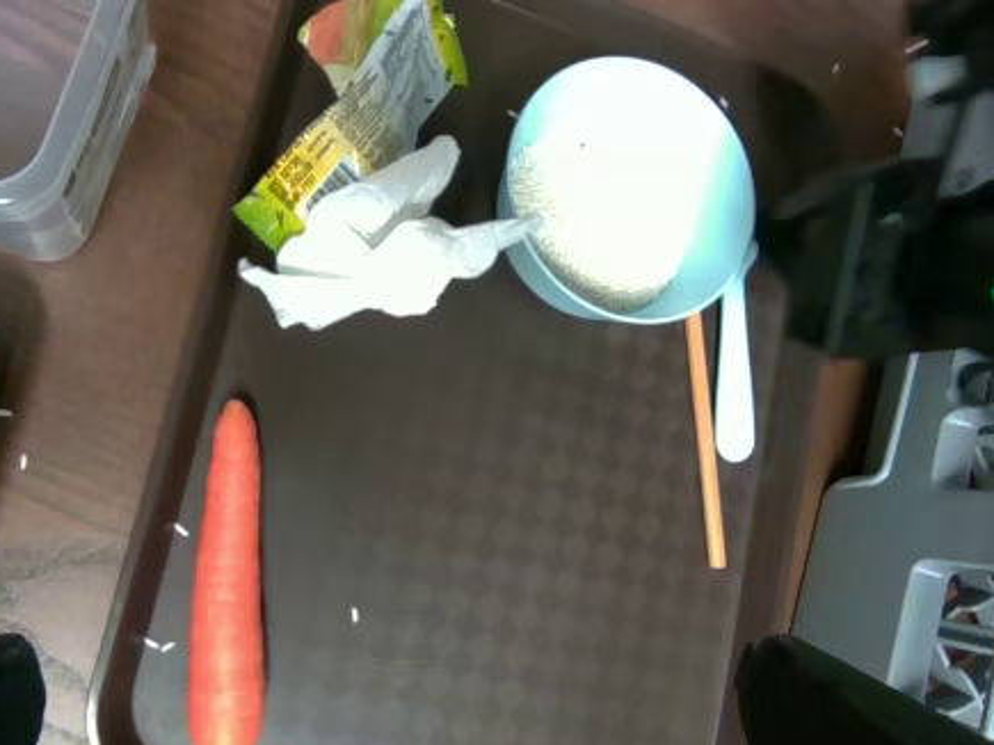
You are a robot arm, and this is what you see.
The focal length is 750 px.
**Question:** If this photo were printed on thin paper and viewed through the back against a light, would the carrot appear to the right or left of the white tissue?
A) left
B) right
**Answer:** B

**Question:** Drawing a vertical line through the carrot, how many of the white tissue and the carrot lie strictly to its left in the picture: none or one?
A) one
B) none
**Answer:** B

